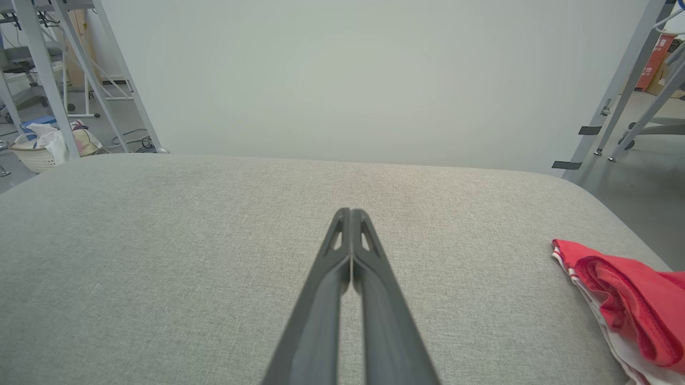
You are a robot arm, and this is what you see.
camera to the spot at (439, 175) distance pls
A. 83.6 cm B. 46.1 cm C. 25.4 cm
B
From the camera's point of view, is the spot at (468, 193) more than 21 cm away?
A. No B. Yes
B
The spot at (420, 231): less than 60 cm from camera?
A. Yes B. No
A
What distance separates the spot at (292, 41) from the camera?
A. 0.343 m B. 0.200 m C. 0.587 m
C
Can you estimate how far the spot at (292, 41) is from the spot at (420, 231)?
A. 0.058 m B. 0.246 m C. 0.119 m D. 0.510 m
D
